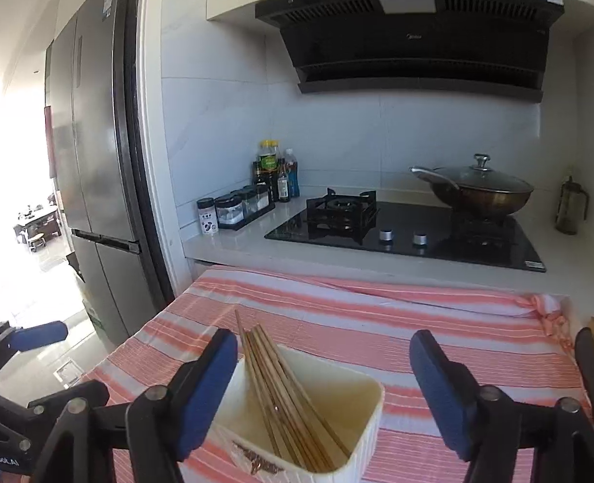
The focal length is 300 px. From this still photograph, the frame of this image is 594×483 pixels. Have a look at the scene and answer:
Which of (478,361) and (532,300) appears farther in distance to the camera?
(532,300)

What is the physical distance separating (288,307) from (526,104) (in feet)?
3.417

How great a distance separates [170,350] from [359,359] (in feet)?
1.140

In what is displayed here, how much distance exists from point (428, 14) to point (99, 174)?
47.47 inches

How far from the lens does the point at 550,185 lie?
2.572ft

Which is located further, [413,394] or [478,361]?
[478,361]

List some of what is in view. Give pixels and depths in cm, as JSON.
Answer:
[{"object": "refrigerator", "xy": [95, 159], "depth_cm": 88.5}, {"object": "gas hob", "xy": [405, 232], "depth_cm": 78.4}]

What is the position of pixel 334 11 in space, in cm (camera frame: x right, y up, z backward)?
(9.5, 69.1, -69.2)

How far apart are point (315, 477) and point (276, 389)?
129 mm

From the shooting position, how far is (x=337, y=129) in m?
1.113

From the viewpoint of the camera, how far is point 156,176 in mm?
749

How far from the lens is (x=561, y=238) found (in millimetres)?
671

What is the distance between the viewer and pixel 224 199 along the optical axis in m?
0.910

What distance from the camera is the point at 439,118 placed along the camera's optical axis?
921mm

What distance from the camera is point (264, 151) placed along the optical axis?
116.6cm

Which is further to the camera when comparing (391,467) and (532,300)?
(532,300)

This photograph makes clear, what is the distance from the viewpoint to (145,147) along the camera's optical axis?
71.0 cm

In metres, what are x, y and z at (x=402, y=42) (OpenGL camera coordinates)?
(0.313, 0.630, -0.740)
